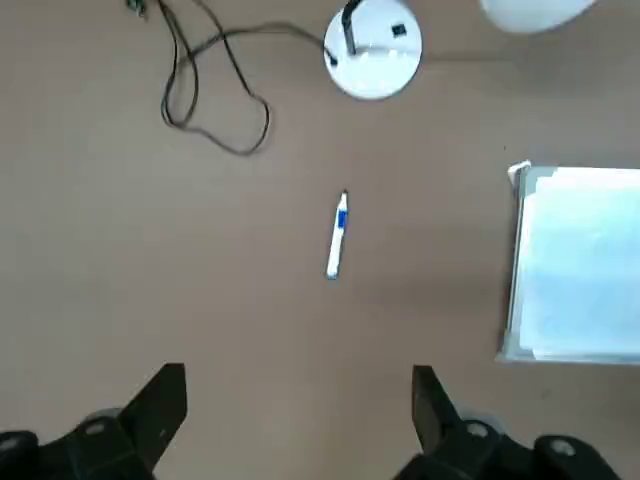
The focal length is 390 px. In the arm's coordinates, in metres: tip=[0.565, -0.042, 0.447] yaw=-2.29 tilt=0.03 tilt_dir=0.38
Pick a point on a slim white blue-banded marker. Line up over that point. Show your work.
Slim white blue-banded marker: at (343, 209)
Where the gripper would land: (328, 245)
Error right in the image ≈ 0.023 m
Error up in the image ≈ 0.054 m
Image right, in the arm's axes = (cos(yaw), sin(yaw)) = (cos(-2.29), sin(-2.29)) = (-0.659, -0.752)
Image up, in the arm's axes = (-sin(yaw), cos(yaw)) = (0.752, -0.659)
Move = error right × image right + error up × image up = 0.023 × (-0.659, -0.752) + 0.054 × (0.752, -0.659) = (0.025, -0.053) m
New position = tip + move = (0.565, -0.042) + (0.025, -0.053) = (0.590, -0.095) m
Length of the move = √(0.025² + (-0.053)²) = 0.059 m
Lined up already (within 0.02 m)? 0.059 ≥ 0.02, so no
